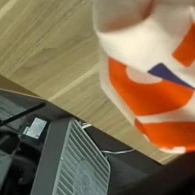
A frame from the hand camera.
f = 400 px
Prompt: Which is nearer in depth, the spot at <43, 46> or the spot at <124, 169>?
Response: spot at <43, 46>

Prompt: Please report the distance between the lens and the spot at <87, 148>. Give it in cm. Just the number.
Response: 211

Prompt: If you stretched a string from the spot at <121, 173> straight to the spot at <124, 169>, how long would it be in cm? Just the number.
Response: 5

Prompt: From this vantage point, how far off is the spot at <121, 173> in cm? Just the number.
Response: 239

Prompt: Compute the norm of the vector from the spot at <87, 148> to the spot at <43, 46>. Give it in cm. Just the number.
Response: 150

Prompt: Please tell me the depth of the spot at <76, 129> as seen from the camera. Give it in cm. Just the number.
Response: 205

Prompt: Find the depth of the spot at <0, 174>. Give it in cm. Just the number.
Response: 233

